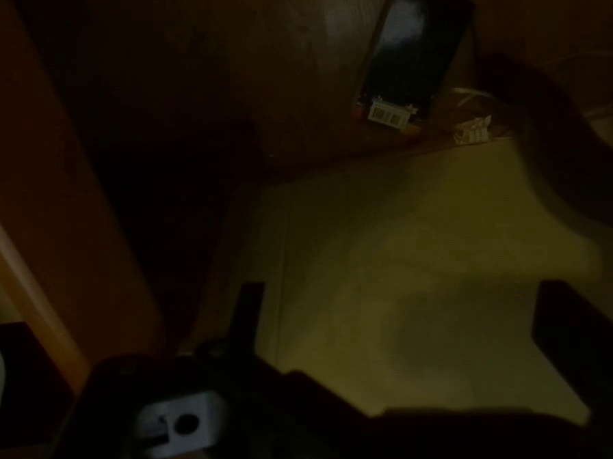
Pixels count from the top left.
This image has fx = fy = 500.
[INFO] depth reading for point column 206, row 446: 12 cm
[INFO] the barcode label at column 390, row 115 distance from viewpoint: 75 cm
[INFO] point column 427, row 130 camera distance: 76 cm
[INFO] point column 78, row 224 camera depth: 29 cm
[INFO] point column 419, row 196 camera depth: 66 cm
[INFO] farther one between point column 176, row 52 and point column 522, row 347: point column 176, row 52
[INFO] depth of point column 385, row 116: 75 cm
